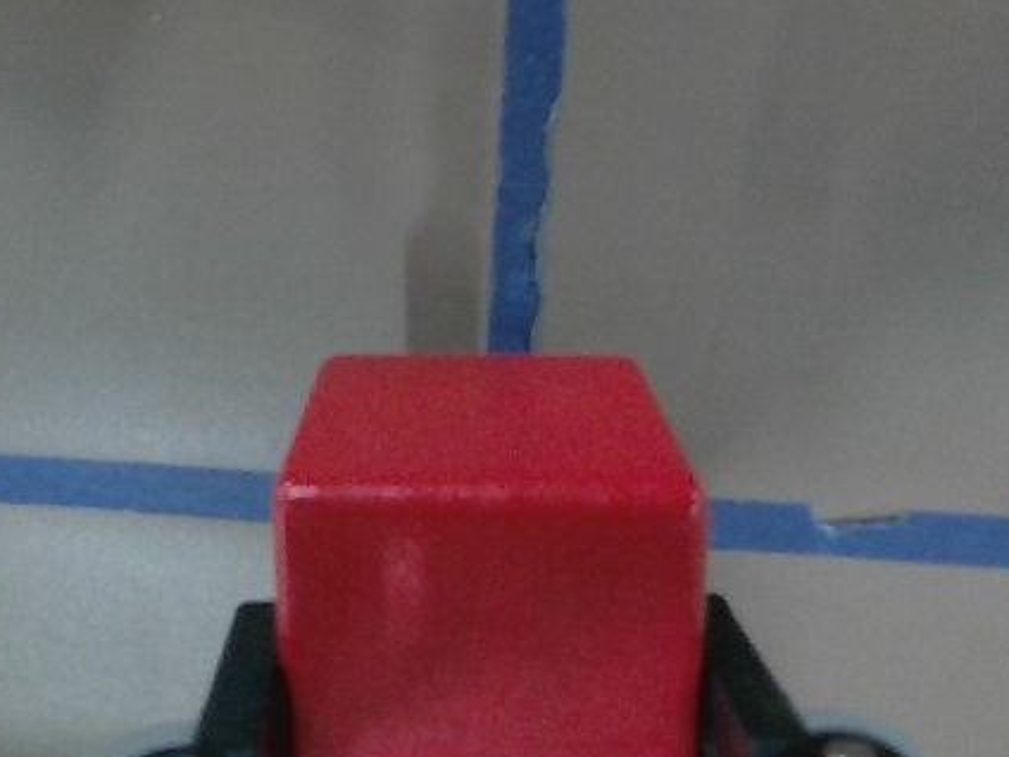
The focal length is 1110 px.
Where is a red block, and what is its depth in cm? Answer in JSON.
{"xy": [493, 520], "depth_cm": 12.8}
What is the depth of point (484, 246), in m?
0.195
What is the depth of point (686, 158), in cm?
18.8
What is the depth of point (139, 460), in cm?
21.0
